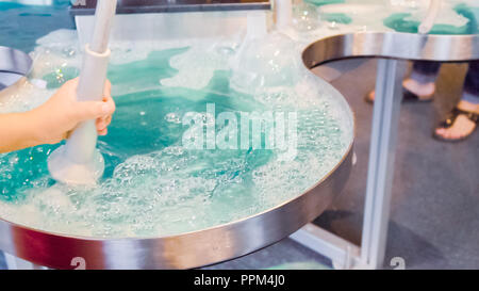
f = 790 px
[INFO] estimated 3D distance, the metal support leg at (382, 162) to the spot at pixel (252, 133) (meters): 0.7
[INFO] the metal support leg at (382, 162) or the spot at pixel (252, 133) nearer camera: spot at pixel (252, 133)
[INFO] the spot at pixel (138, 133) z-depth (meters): 1.5
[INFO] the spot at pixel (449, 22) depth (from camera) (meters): 1.9
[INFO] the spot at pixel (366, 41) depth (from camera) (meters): 1.8
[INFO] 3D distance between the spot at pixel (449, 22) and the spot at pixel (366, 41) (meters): 0.2
